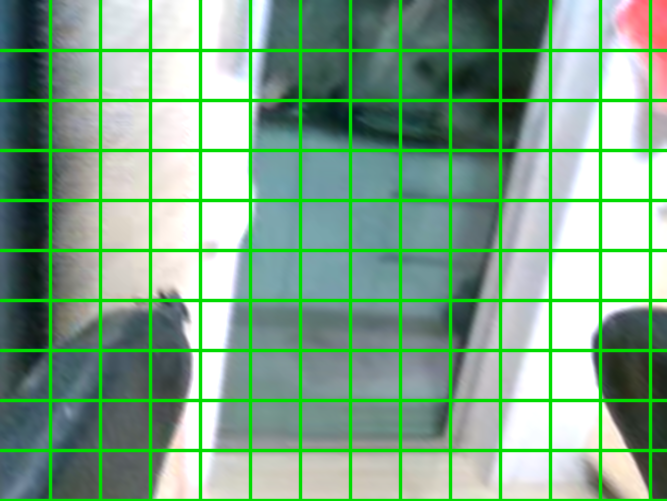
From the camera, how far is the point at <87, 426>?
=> around 6.7 cm
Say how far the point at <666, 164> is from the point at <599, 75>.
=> around 20.1 cm
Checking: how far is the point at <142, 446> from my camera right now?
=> around 8.1 cm
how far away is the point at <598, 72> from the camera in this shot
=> around 106.6 cm
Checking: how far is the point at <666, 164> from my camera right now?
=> around 111.2 cm
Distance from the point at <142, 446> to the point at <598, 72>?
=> around 113.4 cm
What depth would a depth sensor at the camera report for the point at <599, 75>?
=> around 106.6 cm
